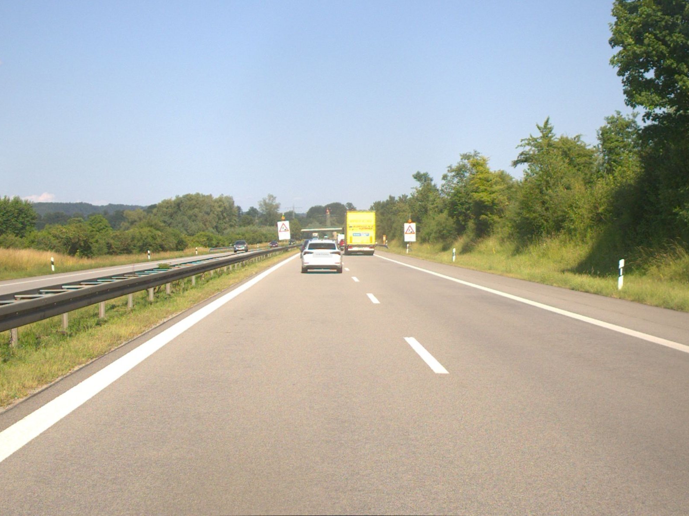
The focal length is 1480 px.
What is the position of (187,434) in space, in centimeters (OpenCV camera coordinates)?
(-120, 134, 1125)

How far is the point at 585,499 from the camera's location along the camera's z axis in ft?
28.1

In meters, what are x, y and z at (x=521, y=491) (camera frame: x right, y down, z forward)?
(1.06, 1.38, 8.82)

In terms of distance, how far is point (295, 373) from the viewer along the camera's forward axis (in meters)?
16.2

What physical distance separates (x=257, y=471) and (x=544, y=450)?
223 centimetres

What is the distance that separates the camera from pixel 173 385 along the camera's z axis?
14742 mm

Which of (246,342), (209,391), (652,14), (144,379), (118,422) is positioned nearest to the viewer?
(118,422)

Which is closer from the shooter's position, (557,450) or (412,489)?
(412,489)

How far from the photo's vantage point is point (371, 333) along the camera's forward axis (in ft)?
76.3

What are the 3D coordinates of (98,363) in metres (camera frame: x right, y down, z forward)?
(-2.90, 1.24, 17.41)

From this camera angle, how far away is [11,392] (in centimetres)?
1352

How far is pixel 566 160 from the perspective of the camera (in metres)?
78.7

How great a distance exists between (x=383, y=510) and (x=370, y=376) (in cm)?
782

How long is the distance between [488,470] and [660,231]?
1861 inches

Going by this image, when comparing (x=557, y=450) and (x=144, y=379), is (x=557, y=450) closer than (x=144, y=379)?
Yes

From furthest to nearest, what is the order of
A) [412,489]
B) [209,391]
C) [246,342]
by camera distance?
[246,342] → [209,391] → [412,489]

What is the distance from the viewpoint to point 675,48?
45954 mm

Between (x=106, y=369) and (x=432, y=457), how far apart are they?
719 centimetres

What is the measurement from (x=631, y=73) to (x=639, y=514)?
132ft

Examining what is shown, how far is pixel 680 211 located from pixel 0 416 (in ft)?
143

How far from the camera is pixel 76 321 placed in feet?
76.6

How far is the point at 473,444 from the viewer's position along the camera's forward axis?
10.8 metres

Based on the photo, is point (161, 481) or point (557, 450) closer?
point (161, 481)
